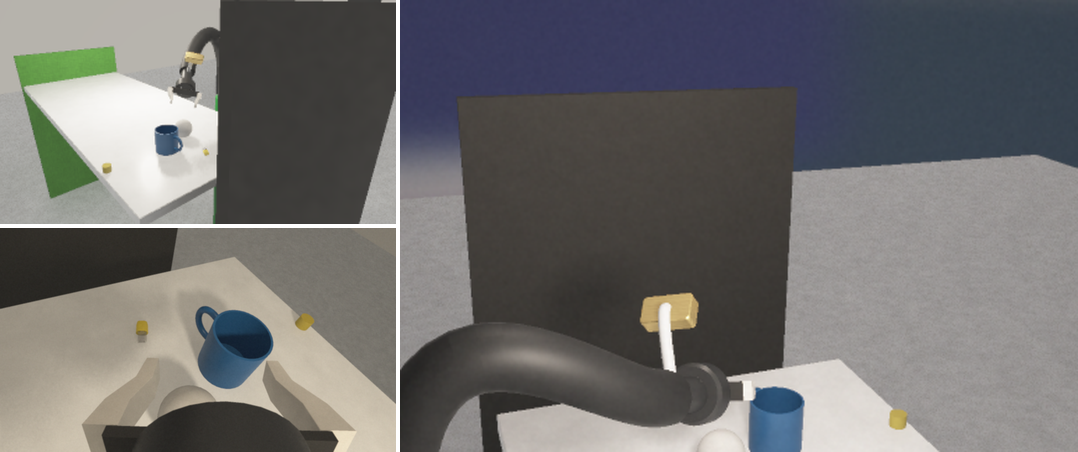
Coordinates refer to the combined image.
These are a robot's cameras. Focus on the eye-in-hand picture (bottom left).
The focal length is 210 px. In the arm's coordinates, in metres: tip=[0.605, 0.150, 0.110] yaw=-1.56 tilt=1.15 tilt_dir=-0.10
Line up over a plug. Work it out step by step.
Plug: at (142, 331)
Going straight down, the gripper lands at: (193, 400)
Offset right in the picture ~ -0.067 m
Offset up in the picture ~ 0.115 m
Picture right, in the arm's axes = (cos(yaw), sin(yaw)) = (cos(-1.56), sin(-1.56)) = (0.011, -1.000)
Picture up, in the arm's axes = (-sin(yaw), cos(yaw)) = (1.000, 0.011)
Move = offset right * picture right + offset up * picture up = -0.067 * (0.011, -1.000) + 0.115 * (1.000, 0.011) = (0.114, 0.068) m
New position = tip + move = (0.605, 0.150) + (0.114, 0.068) = (0.719, 0.218) m
Length of the move = sqrt(0.114**2 + 0.068**2) = 0.133 m
Lined up to begin with (within 0.02 m)? 0.133 >= 0.02, so no
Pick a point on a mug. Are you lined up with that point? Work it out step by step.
Mug: at (237, 340)
Going straight down, the gripper lands at: (193, 400)
Offset right in the picture ~ 0.074 m
Offset up in the picture ~ 0.119 m
Picture right, in the arm's axes = (cos(yaw), sin(yaw)) = (cos(-1.56), sin(-1.56)) = (0.011, -1.000)
Picture up, in the arm's axes = (-sin(yaw), cos(yaw)) = (1.000, 0.011)
Move = offset right * picture right + offset up * picture up = 0.074 * (0.011, -1.000) + 0.119 * (1.000, 0.011) = (0.120, -0.073) m
New position = tip + move = (0.605, 0.150) + (0.120, -0.073) = (0.725, 0.077) m
Length of the move = sqrt(0.120**2 + (-0.073)**2) = 0.140 m
Lined up (within 0.02 m)? 0.140 >= 0.02, so no
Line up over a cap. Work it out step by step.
Cap: at (304, 322)
Going straight down, the gripper lands at: (193, 400)
Offset right in the picture ~ 0.214 m
Offset up in the picture ~ 0.192 m
Picture right, in the arm's axes = (cos(yaw), sin(yaw)) = (cos(-1.56), sin(-1.56)) = (0.011, -1.000)
Picture up, in the arm's axes = (-sin(yaw), cos(yaw)) = (1.000, 0.011)
Move = offset right * picture right + offset up * picture up = 0.214 * (0.011, -1.000) + 0.192 * (1.000, 0.011) = (0.194, -0.212) m
New position = tip + move = (0.605, 0.150) + (0.194, -0.212) = (0.799, -0.062) m
Length of the move = sqrt(0.194**2 + (-0.212)**2) = 0.287 m
Lined up to begin with (within 0.02 m)? 0.287 >= 0.02, so no
